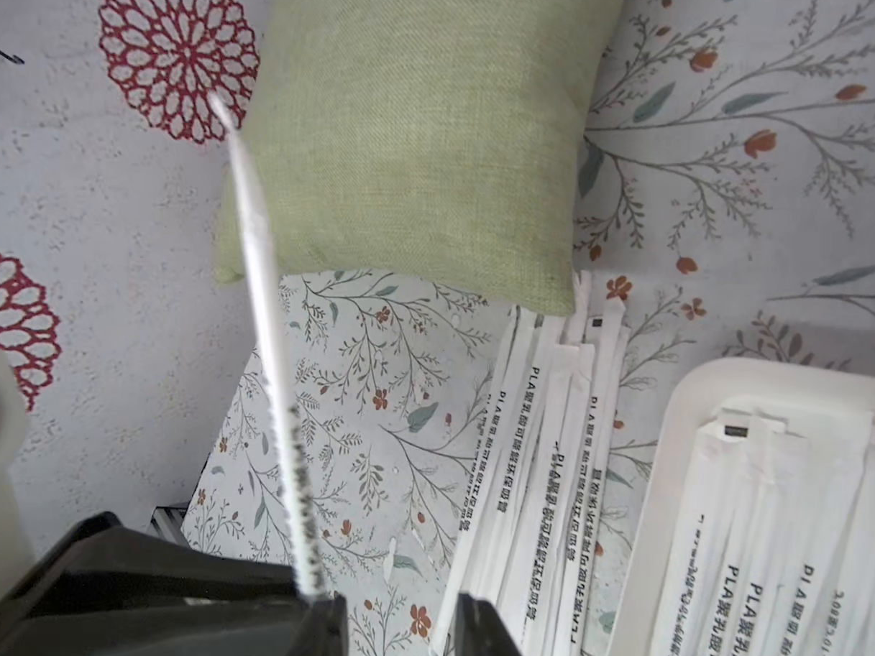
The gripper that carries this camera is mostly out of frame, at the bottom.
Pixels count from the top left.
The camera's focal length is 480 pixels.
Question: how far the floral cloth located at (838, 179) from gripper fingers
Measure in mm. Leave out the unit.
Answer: 309

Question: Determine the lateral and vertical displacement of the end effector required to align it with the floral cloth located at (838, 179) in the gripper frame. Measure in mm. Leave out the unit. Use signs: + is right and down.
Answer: 228, -52

